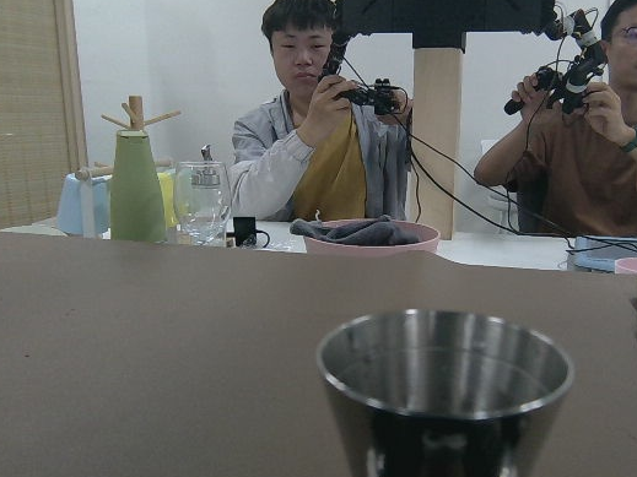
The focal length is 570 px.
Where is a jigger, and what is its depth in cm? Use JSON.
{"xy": [444, 399], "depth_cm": 12.6}
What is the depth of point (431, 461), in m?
0.089
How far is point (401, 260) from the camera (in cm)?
61.4
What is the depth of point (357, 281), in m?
0.553
